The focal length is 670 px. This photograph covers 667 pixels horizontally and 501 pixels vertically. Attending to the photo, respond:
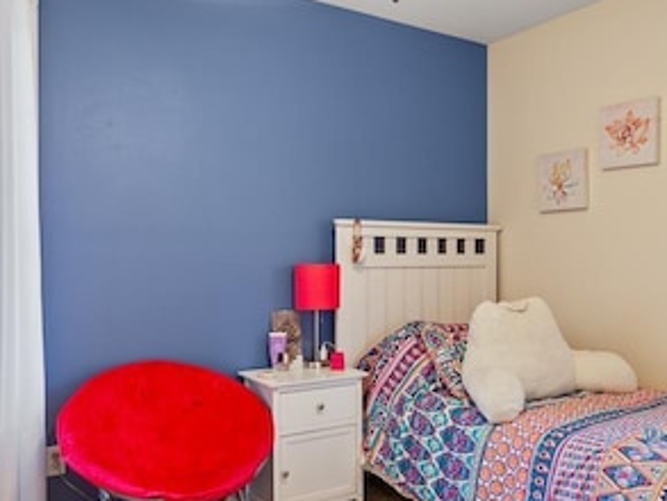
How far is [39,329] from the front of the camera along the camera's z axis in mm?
2673

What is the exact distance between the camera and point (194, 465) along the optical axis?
105 inches

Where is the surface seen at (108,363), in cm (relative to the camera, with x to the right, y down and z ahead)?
(-95, 48, 296)

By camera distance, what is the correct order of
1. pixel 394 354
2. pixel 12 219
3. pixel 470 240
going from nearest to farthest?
1. pixel 12 219
2. pixel 394 354
3. pixel 470 240

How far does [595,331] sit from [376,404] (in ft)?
3.95

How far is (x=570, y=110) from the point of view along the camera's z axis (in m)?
3.48

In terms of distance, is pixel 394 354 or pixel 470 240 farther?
pixel 470 240

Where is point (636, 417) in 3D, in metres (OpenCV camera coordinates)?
(1.15, 0.63, 2.39)

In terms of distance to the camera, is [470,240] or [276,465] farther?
[470,240]

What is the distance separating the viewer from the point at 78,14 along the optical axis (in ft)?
9.58

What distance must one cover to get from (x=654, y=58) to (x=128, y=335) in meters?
2.73

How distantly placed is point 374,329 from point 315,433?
0.72 m

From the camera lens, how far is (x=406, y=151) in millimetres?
3766

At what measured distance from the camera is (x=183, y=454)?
2.73m

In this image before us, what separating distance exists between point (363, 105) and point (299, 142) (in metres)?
0.45

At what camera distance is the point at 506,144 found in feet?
12.9

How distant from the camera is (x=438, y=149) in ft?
12.7

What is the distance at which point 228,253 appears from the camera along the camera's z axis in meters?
3.25

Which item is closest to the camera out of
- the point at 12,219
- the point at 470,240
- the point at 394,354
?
the point at 12,219

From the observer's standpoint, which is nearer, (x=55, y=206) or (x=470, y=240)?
(x=55, y=206)

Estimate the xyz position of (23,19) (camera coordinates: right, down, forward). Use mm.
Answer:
(-1154, -873, 2679)

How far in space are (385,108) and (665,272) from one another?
5.59 feet

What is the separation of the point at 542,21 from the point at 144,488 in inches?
120
